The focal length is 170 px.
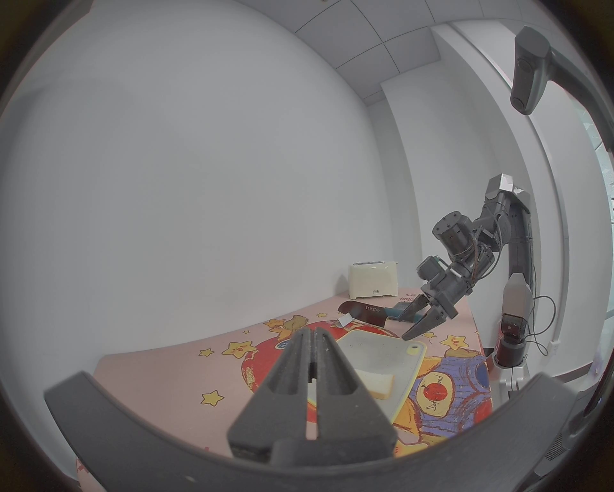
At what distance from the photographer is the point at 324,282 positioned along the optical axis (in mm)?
784

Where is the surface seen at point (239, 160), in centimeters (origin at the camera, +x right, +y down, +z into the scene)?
(-24.0, -29.8, 52.2)

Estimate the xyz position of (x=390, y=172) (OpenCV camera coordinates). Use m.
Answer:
(0.890, -0.782, 1.588)

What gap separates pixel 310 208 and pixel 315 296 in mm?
403

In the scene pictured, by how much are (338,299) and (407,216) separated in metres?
1.24

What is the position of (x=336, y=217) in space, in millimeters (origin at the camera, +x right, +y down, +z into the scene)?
(158, -155, 901)

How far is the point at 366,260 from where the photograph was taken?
3.631 ft

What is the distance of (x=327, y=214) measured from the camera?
843 millimetres

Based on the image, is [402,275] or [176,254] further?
[402,275]

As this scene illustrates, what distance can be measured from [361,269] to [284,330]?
0.44 meters

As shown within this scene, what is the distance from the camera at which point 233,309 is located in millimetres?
464

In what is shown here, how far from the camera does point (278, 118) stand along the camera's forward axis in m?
0.66

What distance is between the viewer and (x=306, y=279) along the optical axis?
0.70 meters

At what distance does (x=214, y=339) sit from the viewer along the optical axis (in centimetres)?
38.8

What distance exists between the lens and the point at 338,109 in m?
1.13

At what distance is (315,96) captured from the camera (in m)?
0.91

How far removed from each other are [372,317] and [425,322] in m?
0.22

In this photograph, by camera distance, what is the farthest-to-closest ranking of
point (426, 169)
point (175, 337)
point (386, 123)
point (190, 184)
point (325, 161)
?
point (386, 123), point (426, 169), point (325, 161), point (190, 184), point (175, 337)

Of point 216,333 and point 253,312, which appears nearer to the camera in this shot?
point 216,333

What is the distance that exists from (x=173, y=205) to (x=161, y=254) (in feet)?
0.44

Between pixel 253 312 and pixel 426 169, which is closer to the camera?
pixel 253 312

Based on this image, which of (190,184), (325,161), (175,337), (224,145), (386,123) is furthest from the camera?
(386,123)

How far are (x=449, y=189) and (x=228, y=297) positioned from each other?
1.86 metres
